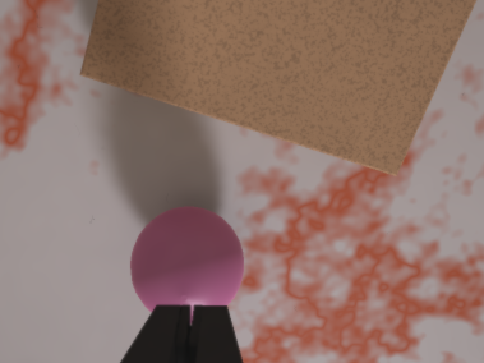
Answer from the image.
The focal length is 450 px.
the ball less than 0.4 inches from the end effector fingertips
nope
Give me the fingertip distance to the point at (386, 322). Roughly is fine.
About 4 inches from the point at (386, 322).
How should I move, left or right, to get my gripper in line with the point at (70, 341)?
Should be left.
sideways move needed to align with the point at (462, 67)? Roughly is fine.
4 inches right.
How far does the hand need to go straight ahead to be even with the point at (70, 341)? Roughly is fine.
2 inches more.
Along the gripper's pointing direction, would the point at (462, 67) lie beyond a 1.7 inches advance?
yep
